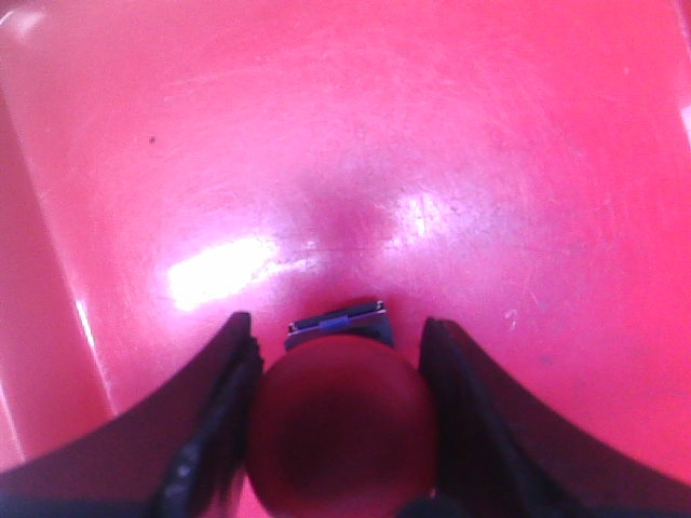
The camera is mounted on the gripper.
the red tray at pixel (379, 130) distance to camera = 7 in.
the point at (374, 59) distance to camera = 7 in.
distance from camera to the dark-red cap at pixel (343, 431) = 4 in.
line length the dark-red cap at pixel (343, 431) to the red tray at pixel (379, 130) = 4 in.
